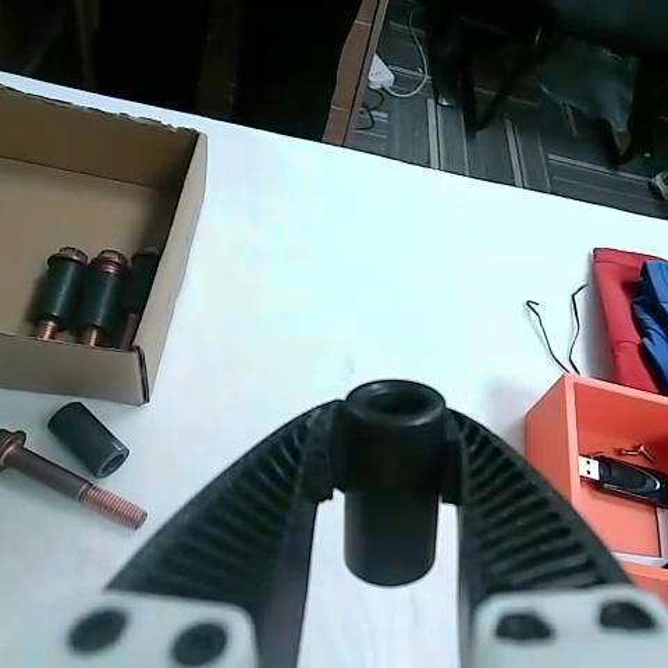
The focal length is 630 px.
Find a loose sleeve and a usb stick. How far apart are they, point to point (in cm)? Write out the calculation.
Loose sleeve: pixel (91, 440), depth: about 28.3 cm
Usb stick: pixel (624, 478), depth: about 34.9 cm
Gap in the image plane: about 26.4 cm
Depth gap = 34.9 - 28.3 = 6.6 cm
Total distance = sqrt(gap in the image plane^2 + depth gap^2) = sqrt(26.4^2 + 6.6^2) = 27.2 cm
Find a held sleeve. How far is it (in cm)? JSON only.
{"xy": [391, 487], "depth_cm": 13.1}
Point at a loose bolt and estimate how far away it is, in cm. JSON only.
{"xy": [60, 478], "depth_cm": 27.4}
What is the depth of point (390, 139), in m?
1.50
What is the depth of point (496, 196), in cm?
47.2
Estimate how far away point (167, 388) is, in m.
0.32
